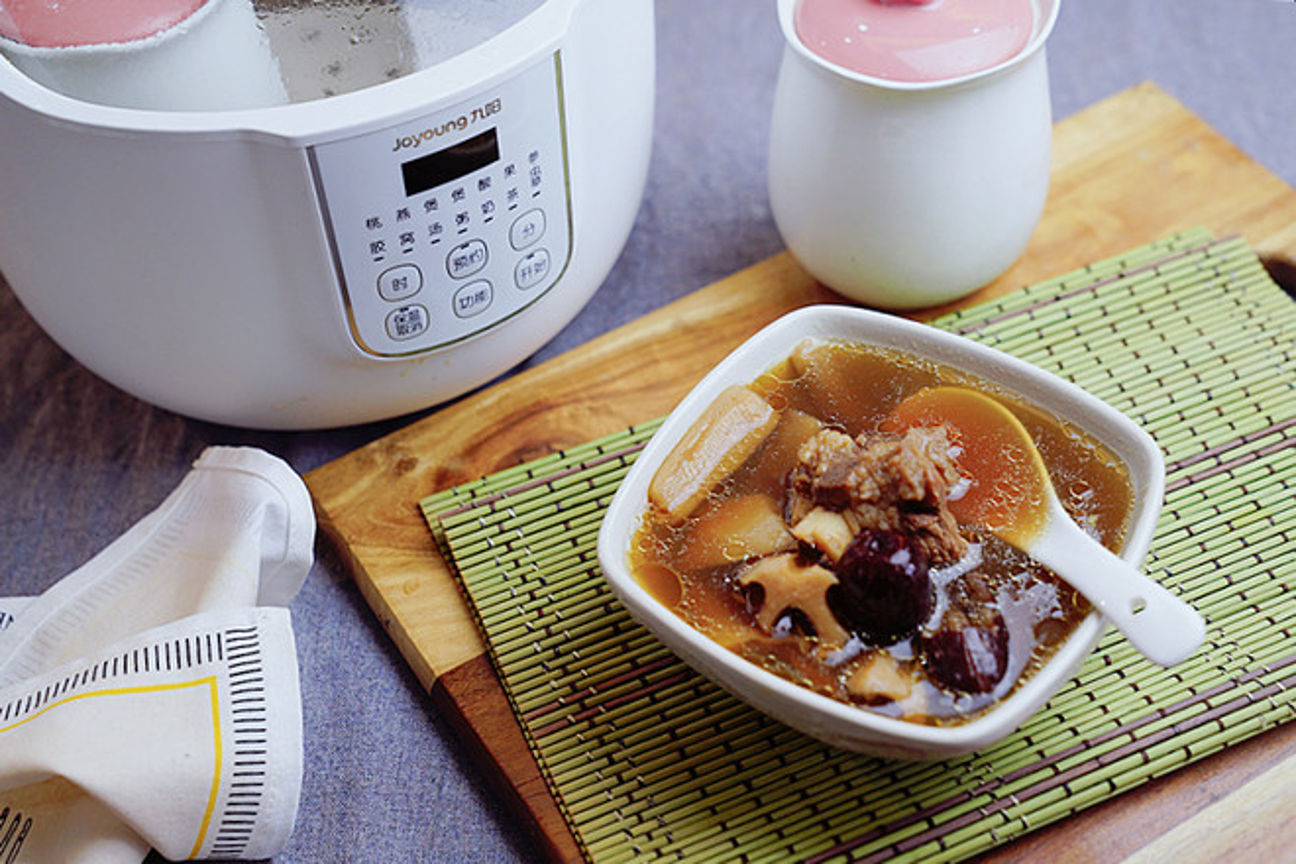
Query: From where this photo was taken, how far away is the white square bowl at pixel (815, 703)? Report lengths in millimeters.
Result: 579 millimeters.
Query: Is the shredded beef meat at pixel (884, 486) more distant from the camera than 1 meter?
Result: No.
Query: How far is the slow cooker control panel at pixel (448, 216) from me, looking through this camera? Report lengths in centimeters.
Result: 65.2 centimeters.
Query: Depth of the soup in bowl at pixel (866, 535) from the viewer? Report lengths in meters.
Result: 0.599 meters.
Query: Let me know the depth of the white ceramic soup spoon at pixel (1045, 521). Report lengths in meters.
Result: 0.621 meters.
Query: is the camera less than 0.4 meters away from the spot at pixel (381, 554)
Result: No.
